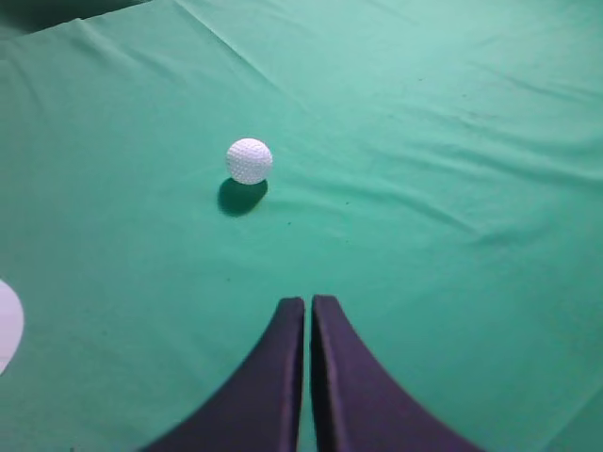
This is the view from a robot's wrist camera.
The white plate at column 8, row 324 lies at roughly 316 millimetres from the camera.
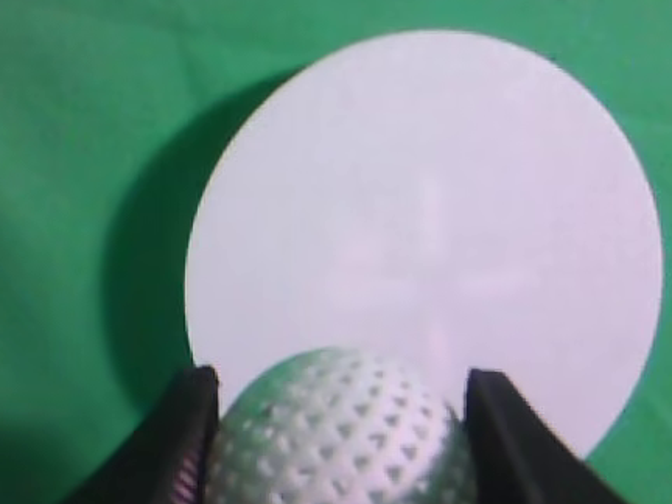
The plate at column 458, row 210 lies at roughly 189 millimetres from the camera.
